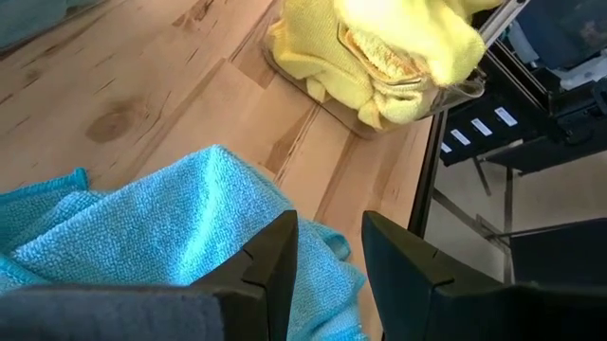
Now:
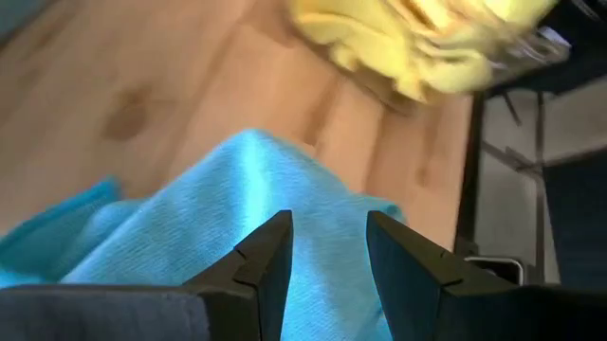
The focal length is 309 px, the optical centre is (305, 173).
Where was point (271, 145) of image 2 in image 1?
[230, 161]
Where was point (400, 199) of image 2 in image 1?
[348, 232]
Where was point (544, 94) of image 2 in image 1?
[513, 170]
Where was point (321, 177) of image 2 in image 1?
[271, 195]
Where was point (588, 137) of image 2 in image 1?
[552, 214]
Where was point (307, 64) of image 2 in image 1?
[279, 103]
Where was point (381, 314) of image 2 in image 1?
[313, 334]
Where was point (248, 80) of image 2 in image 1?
[223, 109]
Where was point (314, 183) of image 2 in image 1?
[263, 198]
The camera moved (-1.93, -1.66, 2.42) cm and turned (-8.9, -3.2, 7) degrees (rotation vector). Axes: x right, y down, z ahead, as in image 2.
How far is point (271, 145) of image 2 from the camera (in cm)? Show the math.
In image 1: (230, 161)
Lens distortion: small
With the camera's turn undone = (230, 161) rotated by (8.9, 3.2, -7) degrees = (243, 121)
Disparity in x = 243 - 271 = -28 px
Pixels from centre = 243 - 305 = -62 px
Depth = (focal length * move right - pixels from centre * move ahead) / disparity = (309 * (-1.93) - (-62) * 2.42) / (-28) = (-596.37 - (-150.04)) / (-28) = -446.33 / (-28) = 15.9 cm
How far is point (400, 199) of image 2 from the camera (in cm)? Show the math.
In image 1: (348, 232)
Lens distortion: small
With the camera's turn undone = (348, 232) rotated by (8.9, 3.2, -7) degrees = (369, 177)
Disparity in x = 369 - 400 = -31 px
Pixels from centre = 369 - 305 = 64 px
Depth = (focal length * move right - pixels from centre * move ahead) / disparity = (309 * (-1.93) - 64 * 2.42) / (-31) = (-596.37 - 154.88) / (-31) = -751.25 / (-31) = 24.2 cm
